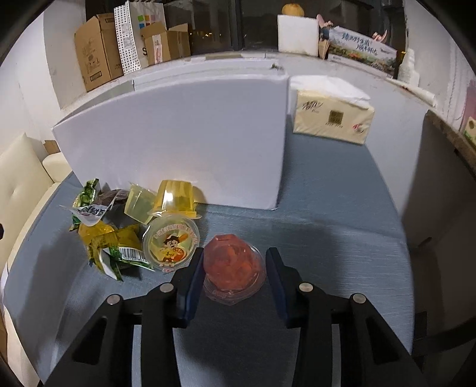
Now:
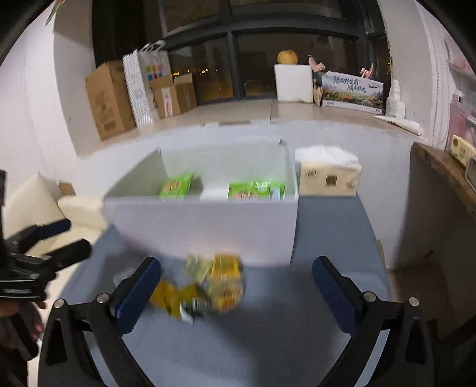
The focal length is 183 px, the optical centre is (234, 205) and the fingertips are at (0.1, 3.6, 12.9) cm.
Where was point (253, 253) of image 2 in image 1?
[218, 183]
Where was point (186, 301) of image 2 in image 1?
[112, 247]
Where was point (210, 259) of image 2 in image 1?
[158, 187]
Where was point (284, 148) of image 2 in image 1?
[277, 71]
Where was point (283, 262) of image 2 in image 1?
[264, 205]
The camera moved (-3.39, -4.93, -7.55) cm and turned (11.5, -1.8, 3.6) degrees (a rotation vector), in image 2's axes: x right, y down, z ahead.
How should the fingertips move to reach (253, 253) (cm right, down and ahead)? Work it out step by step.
Match in image 1: (218, 183)
Lens distortion: small
Corrected for the turn = (218, 183) rotated by (-11.5, 1.8, -3.6) degrees = (224, 221)
Disparity in y = 221 − 253 = -32 px
Pixels from centre = 221 − 205 = 16 px
Depth = (focal length × move down − pixels from centre × move ahead) ÷ disparity = (183 × (-4.93) − 16 × (-7.55)) ÷ (-32) = (-902.19 − (-120.8)) ÷ (-32) = -781.39 ÷ (-32) = 24.4 cm
Right of the camera = (x − centre x) × depth ÷ focal length = (253 − 234) × 24.4 ÷ 183 = 2.5 cm
Down from the camera = (y − centre y) × depth ÷ focal length = (253 − 205) × 24.4 ÷ 183 = 6.4 cm
Offset = (right, down, depth) − fingertips = (2.5, 6.4, 24.4) − (0.1, 3.6, 12.9) = (2.4, 2.8, 11.5) cm
Between the fingers? no
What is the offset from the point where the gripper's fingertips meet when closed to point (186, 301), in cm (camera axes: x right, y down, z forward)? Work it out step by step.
Match in image 1: (112, 247)
Lens distortion: too large to triangulate
Estimated depth ≈ 18.5 cm
Right of the camera ≈ -5.5 cm
Down from the camera ≈ 10.9 cm
Offset = (right, down, depth) − fingertips = (-5.5, 10.9, 18.5) − (0.1, 3.6, 12.9) = (-5.6, 7.3, 5.6) cm
Between the fingers? no
